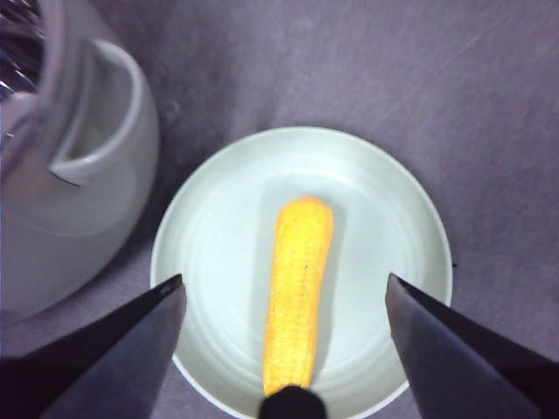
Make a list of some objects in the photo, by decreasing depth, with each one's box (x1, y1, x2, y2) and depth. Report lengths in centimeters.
1. light green plate: [151, 127, 452, 419]; 29.6 cm
2. yellow corn cob: [263, 196, 334, 396]; 25.6 cm
3. gray pot: [1, 0, 159, 321]; 19.7 cm

